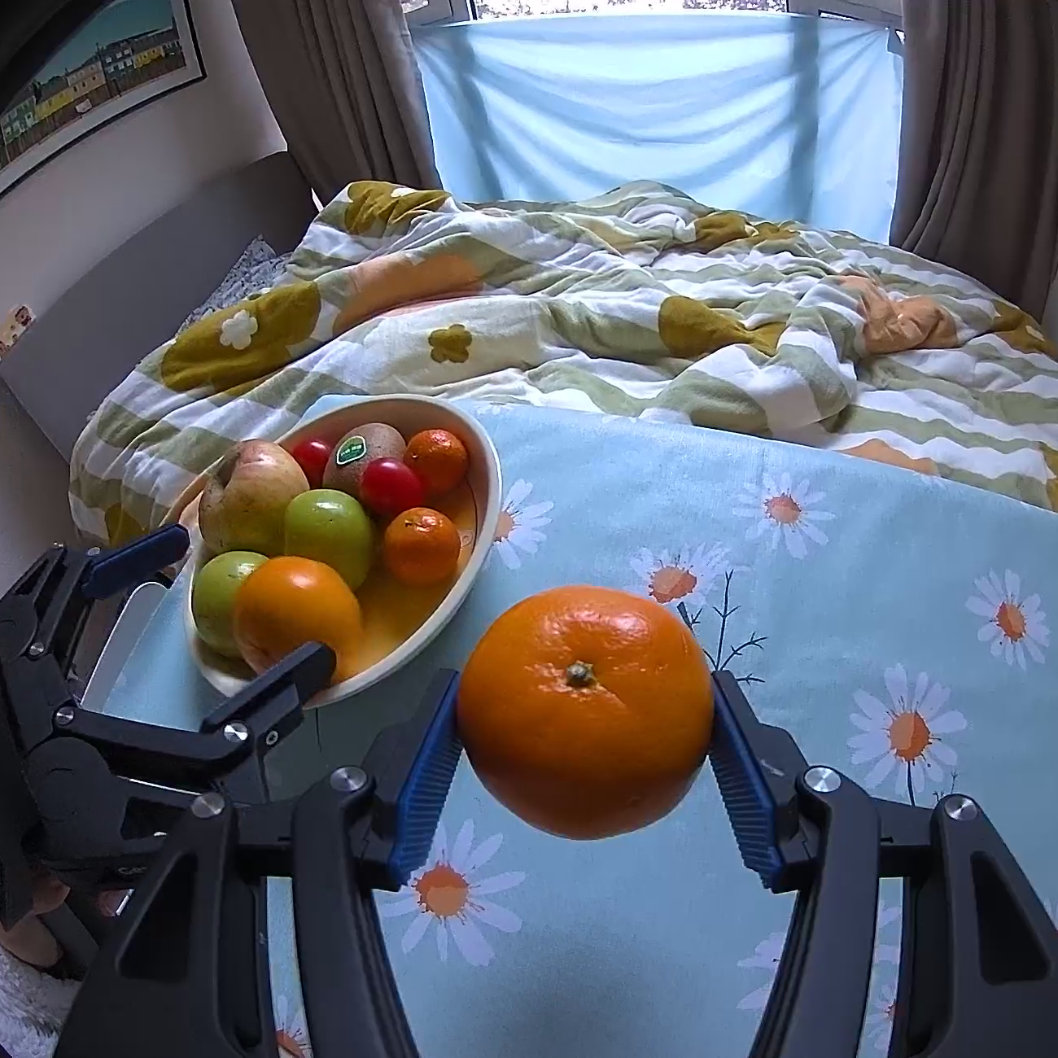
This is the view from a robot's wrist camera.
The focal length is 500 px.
1. With only the camera's flash as light, would the wrinkled apple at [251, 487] receive less flash light than the orange at [586, 706]?
yes
2. If you cut out the orange at [586, 706] and the wrinkled apple and pasted them in a row keeping their left-to-right order, which would be leftmost, the wrinkled apple or the orange at [586, 706]?
the wrinkled apple
3. From the viewpoint of someone standing in front of the camera but facing toward the lens, on which side, left or right, does the wrinkled apple sit relative to the orange at [586, 706]?
right
4. Which wording, closer to or farther from, turns 'the orange at [586, 706] is ___ the lens than the wrinkled apple' into a correct statement?
closer to
